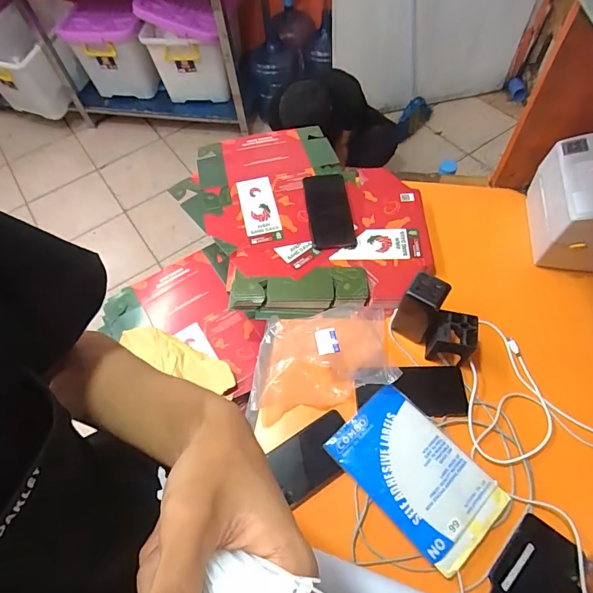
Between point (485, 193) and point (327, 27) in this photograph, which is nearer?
point (485, 193)

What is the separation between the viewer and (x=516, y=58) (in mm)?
1986

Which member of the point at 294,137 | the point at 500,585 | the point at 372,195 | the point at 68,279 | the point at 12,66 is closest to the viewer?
the point at 68,279

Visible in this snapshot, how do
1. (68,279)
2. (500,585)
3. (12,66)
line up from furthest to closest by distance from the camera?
(12,66) > (500,585) > (68,279)

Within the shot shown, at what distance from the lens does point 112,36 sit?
78.76 inches

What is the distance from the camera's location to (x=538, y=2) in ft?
5.902

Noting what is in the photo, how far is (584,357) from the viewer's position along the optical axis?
0.695 metres

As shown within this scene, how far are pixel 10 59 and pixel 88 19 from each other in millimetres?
482

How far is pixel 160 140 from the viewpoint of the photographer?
7.664ft

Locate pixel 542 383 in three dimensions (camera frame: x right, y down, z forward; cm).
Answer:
(45.4, 16.1, 72.5)

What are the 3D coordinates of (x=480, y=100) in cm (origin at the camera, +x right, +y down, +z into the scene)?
(95.9, -102.5, 205.1)

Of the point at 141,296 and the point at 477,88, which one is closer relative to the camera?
the point at 141,296

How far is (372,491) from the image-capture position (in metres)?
0.542

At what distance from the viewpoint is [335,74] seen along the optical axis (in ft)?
5.036

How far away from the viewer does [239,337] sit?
0.826m

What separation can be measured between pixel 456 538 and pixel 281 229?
548 mm

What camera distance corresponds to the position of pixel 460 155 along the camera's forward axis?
2007mm

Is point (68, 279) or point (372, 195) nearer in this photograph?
point (68, 279)

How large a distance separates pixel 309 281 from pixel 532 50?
210.8cm

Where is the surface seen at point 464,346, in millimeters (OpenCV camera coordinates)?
(246, 74, 575)

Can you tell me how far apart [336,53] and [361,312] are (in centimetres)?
167.5

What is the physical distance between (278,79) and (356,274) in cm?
177.1

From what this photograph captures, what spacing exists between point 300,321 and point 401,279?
188 mm
